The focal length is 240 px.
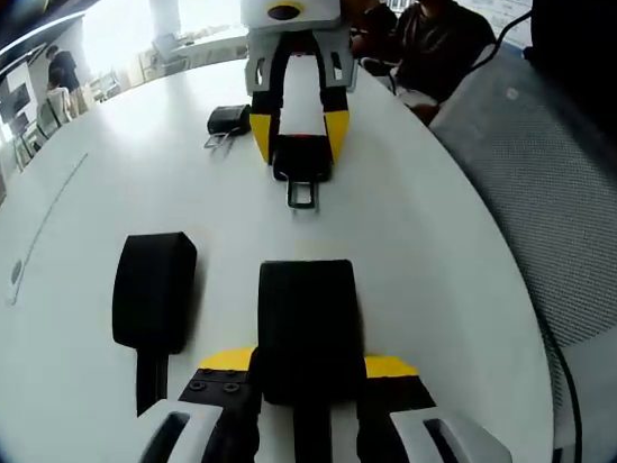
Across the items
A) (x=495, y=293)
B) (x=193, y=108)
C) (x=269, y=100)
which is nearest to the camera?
(x=495, y=293)

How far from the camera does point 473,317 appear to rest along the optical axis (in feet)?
0.432

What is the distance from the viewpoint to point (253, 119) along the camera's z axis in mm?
194

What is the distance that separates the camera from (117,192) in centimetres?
19.4

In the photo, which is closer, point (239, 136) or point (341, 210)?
point (341, 210)

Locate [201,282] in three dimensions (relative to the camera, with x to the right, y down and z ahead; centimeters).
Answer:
(-7.0, 3.3, 14.2)

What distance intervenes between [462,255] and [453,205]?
2.27 inches

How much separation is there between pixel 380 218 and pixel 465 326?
10.5 cm

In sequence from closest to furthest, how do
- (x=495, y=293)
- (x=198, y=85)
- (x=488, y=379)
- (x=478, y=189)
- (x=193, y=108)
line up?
(x=488, y=379), (x=495, y=293), (x=478, y=189), (x=193, y=108), (x=198, y=85)

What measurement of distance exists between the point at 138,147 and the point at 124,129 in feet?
0.383

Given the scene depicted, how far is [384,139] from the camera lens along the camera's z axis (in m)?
0.254

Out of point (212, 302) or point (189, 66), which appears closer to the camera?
point (212, 302)

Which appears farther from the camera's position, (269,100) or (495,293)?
(269,100)

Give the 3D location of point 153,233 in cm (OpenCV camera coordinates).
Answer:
(-12.6, 0.0, 16.5)

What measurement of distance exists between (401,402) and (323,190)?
16.5 centimetres

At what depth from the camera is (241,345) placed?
120 mm

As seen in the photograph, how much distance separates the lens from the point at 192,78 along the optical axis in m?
0.440

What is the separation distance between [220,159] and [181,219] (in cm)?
8.1

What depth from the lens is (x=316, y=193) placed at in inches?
7.54

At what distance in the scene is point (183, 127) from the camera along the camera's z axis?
0.270m

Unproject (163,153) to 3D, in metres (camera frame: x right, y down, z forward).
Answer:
(-0.170, -0.094, 0.233)

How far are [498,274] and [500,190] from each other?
99 millimetres

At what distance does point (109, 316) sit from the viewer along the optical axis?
11.9cm
